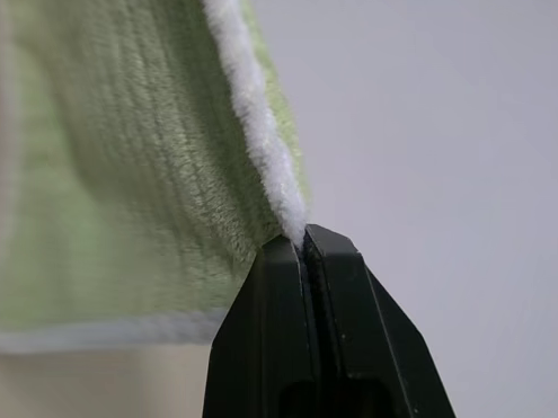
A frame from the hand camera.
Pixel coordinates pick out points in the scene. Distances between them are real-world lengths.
The estimated distance from the point at (406, 361) to the point at (162, 241) is 2.9in.
Of the point at (406, 361) and the point at (273, 198), the shallower in depth is the point at (406, 361).
Taking depth into account, the point at (142, 153) and the point at (273, 198) are 1.7in apart.
Measured from the camera, the point at (233, 340) is 2.5in away.
In this image, the depth of the point at (142, 153) is roughly 4.4in.
The depth at the point at (162, 241) is 4.5in.
